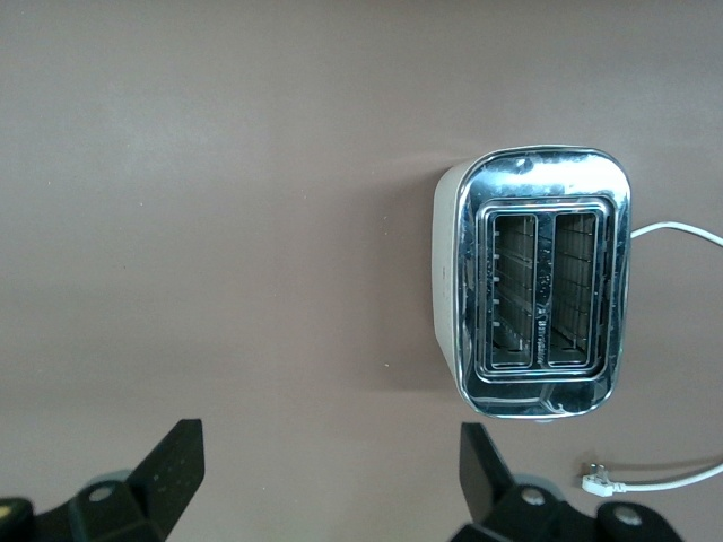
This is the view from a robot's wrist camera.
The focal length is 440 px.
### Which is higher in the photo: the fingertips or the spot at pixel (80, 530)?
the fingertips

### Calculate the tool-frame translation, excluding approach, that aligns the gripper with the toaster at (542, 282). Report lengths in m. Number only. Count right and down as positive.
[0.174, -0.024]

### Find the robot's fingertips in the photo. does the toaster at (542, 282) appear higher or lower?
higher

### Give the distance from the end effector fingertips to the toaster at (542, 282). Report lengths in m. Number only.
0.291

